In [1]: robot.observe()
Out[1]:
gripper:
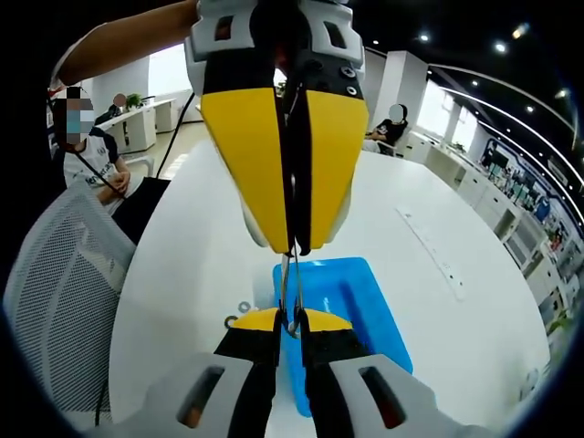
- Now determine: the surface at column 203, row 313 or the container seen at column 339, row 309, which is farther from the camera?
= container seen at column 339, row 309
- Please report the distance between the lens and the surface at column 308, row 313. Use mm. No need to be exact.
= 95
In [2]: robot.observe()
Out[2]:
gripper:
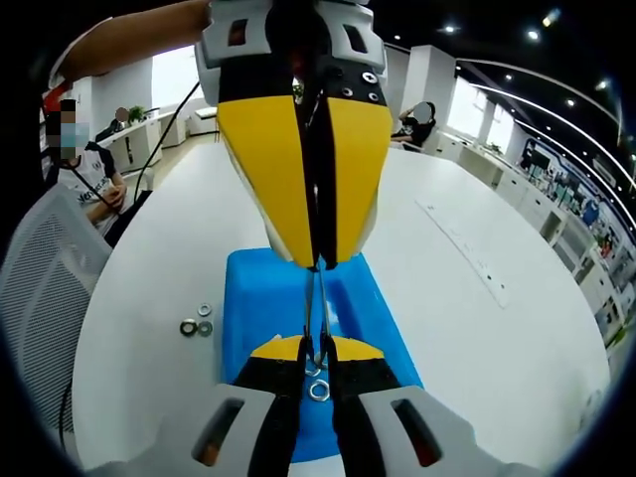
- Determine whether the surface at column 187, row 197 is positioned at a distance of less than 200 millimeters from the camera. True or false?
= False
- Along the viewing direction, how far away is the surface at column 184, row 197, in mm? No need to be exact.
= 338
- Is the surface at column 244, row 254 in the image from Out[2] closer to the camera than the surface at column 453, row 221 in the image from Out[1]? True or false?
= True
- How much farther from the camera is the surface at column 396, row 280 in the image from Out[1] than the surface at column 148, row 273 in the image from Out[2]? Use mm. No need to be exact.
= 86
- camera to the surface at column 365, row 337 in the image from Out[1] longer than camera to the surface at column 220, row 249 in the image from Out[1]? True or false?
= False
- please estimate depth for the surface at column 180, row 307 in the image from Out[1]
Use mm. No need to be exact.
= 199
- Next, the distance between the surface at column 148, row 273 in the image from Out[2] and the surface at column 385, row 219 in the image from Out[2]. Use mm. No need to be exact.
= 369
